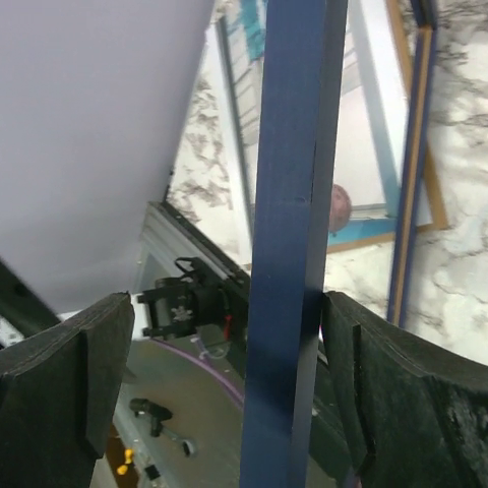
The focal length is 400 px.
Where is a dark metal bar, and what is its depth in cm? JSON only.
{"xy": [304, 48], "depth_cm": 12.5}
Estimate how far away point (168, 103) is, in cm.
73.9
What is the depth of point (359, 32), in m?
0.459
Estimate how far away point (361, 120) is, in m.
0.462
